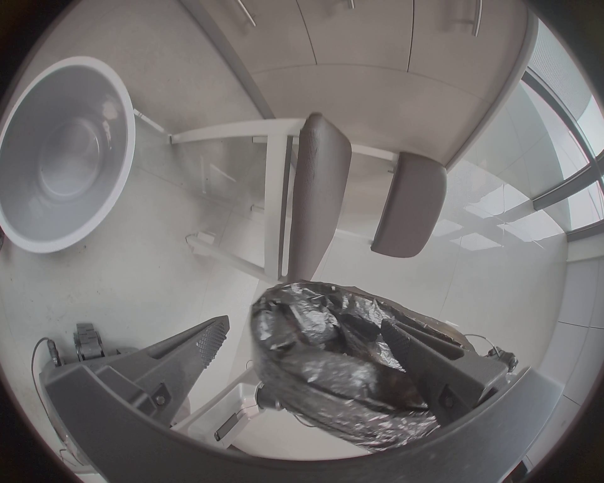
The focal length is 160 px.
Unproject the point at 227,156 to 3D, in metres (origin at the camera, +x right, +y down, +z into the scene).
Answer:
(-0.287, -0.332, 0.555)

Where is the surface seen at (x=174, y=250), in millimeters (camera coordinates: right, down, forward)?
(-436, 31, 473)

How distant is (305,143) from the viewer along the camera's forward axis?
0.669ft

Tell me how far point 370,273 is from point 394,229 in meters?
0.456

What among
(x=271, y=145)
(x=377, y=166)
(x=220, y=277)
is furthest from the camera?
(x=220, y=277)

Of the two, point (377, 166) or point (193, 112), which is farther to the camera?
point (377, 166)

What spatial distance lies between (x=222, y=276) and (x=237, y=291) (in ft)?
0.657

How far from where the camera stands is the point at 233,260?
1.434ft

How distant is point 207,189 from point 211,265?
1.073ft

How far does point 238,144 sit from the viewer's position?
578mm

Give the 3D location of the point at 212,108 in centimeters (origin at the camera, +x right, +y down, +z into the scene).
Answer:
(-29.6, -44.7, 40.3)

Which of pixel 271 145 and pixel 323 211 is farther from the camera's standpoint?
pixel 323 211

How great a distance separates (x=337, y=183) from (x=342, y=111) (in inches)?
11.22

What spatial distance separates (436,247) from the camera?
83.5 centimetres

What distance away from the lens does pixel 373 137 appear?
481 mm

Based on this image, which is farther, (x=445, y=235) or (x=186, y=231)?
(x=445, y=235)

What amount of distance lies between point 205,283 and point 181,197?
1.309ft

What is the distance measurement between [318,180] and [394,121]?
15.49 inches

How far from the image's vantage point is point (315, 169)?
224 mm

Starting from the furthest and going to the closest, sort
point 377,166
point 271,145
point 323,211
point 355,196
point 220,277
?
point 355,196 → point 220,277 → point 377,166 → point 323,211 → point 271,145

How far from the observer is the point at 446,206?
84.5 centimetres

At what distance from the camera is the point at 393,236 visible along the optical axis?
55.4 cm

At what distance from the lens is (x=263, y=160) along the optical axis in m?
0.761
